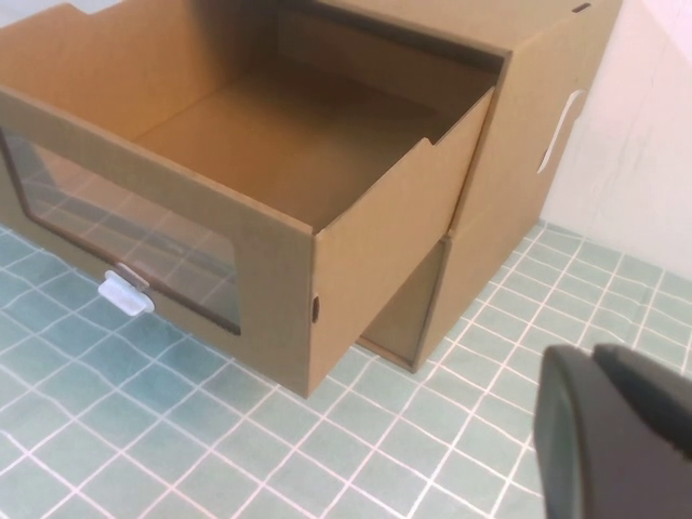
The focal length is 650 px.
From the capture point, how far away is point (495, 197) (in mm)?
545

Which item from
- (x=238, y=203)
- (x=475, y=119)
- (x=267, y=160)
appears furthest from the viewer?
(x=267, y=160)

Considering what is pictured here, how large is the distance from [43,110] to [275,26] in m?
0.337

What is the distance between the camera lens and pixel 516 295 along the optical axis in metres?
0.695

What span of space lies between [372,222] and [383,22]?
0.642ft

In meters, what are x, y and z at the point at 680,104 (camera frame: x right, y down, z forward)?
(0.348, -0.165, 0.669)

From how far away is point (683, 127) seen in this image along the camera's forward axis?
2.222 ft

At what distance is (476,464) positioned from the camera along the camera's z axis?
505 millimetres

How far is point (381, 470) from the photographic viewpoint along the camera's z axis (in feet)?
1.600

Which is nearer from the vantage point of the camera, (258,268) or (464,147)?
(258,268)

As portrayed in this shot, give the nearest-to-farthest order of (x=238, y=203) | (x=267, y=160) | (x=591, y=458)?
(x=591, y=458) → (x=238, y=203) → (x=267, y=160)

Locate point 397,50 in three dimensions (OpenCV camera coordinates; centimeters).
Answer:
(5.4, -19.3, 58.4)

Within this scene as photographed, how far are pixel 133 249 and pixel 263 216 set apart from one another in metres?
0.141

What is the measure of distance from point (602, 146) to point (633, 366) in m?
0.692

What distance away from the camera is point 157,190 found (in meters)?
0.330

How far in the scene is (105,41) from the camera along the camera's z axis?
1.575 feet

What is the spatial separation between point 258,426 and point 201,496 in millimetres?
72

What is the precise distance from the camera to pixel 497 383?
22.93 inches

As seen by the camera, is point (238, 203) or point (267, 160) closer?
point (238, 203)

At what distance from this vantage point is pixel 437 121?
22.89 inches

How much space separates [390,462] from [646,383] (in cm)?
41.9

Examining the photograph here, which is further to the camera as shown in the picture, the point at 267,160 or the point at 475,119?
the point at 267,160

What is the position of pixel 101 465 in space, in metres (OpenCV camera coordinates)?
(-0.165, 0.139, 0.461)
